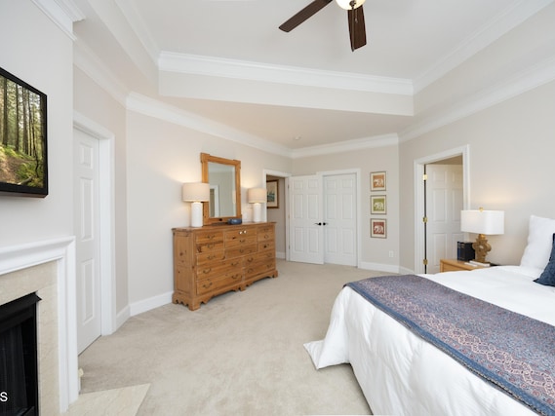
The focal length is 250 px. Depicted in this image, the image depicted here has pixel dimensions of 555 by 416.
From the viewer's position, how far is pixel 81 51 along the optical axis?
2.02 metres

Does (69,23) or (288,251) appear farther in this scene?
(288,251)

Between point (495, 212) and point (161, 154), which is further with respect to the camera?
point (161, 154)

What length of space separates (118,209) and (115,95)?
1166 millimetres

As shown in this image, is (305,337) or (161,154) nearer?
(305,337)

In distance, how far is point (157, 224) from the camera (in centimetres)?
316

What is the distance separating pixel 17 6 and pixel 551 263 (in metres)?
3.45

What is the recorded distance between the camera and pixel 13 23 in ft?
4.05

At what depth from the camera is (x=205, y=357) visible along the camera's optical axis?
2065mm

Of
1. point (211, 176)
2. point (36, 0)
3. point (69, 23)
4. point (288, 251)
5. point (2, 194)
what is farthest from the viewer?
point (288, 251)

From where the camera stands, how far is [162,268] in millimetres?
3203

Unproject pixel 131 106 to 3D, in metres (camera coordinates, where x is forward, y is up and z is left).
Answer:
(2.91, 1.15, 1.65)

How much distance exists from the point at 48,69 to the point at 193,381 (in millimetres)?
2117

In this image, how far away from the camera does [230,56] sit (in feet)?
9.54

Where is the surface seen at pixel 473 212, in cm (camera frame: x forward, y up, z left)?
(256, -5, -208)

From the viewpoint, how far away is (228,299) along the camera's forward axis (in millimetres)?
3348

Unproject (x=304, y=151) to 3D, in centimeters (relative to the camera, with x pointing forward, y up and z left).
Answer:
(552, 125, -62)

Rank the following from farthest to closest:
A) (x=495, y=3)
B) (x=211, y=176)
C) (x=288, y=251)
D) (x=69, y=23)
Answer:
(x=288, y=251) → (x=211, y=176) → (x=495, y=3) → (x=69, y=23)

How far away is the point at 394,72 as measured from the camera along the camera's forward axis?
320 cm

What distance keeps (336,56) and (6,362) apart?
3524 mm

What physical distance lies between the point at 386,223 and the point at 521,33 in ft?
10.2

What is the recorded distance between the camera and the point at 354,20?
5.86 ft

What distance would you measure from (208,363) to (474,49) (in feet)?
12.9
